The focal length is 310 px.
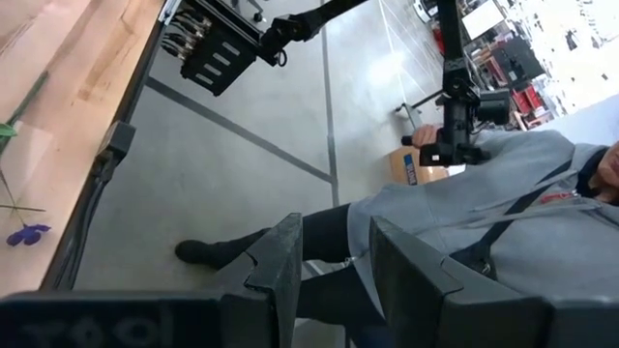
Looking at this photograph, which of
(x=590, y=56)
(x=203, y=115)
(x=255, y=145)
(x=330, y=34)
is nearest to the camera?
(x=203, y=115)

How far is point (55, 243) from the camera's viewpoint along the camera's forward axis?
35.7 centimetres

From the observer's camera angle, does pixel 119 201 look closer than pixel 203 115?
Yes

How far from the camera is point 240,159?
5.745ft

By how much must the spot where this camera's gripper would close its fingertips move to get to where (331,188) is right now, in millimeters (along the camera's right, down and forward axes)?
(133, 73, 2162)

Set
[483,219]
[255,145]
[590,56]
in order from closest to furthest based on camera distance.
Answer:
[483,219], [255,145], [590,56]

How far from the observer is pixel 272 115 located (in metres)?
2.131

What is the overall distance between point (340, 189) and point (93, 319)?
7.682 feet

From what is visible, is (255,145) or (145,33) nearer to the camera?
(145,33)

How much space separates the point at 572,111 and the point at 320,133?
368.6 centimetres

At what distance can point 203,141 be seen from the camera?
5.303ft

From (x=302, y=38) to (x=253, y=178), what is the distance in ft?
3.631

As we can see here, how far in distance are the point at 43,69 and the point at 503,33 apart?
17.348ft

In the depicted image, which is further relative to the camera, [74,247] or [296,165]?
[296,165]

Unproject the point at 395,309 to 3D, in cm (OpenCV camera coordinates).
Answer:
(2.4, 3.8, 9.0)

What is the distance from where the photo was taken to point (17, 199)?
349 millimetres

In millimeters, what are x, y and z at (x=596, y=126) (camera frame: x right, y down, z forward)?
(3500, -616, 3807)

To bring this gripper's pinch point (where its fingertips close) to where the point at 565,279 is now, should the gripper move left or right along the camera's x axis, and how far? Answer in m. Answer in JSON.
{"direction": "right", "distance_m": 0.340}

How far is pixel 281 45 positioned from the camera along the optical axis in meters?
0.787

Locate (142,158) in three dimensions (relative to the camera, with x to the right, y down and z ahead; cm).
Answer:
(-73.1, -7.9, 134.9)

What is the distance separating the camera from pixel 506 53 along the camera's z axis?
3.190 metres

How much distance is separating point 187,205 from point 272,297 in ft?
4.800

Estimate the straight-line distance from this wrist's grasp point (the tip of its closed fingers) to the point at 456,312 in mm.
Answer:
55

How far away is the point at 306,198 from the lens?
6.665ft

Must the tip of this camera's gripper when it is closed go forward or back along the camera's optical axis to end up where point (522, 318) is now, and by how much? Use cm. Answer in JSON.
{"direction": "back", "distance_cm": 6.7}

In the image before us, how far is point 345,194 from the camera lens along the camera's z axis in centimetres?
238.1

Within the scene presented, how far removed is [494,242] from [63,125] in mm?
658
